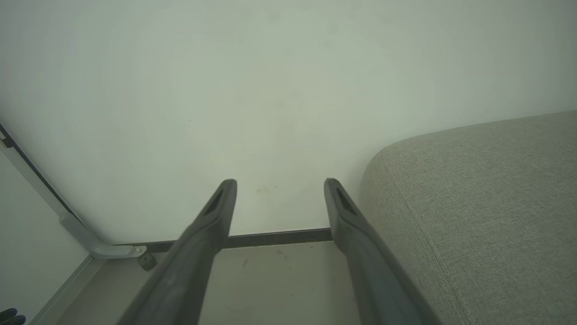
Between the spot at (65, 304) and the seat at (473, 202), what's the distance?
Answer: About 101.8 cm
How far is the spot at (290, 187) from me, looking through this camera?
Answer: About 55.8 cm
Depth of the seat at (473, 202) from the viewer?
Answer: About 22.4 cm
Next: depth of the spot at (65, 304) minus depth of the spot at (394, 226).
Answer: About 34.1 cm
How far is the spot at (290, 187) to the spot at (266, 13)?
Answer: About 35.9 cm
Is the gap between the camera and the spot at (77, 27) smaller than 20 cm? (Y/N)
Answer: N
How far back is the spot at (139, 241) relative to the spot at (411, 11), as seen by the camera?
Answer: About 40.8 cm
